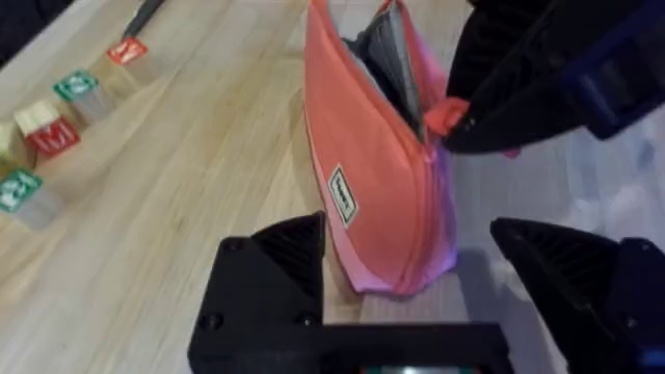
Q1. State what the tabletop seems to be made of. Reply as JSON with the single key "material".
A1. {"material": "wood"}

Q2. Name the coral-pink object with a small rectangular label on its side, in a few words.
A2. a zippered pouch

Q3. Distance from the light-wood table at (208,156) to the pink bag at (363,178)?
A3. 159 millimeters

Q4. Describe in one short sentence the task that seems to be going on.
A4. Robot grippers seem to be opening or closing a zippered pouch.

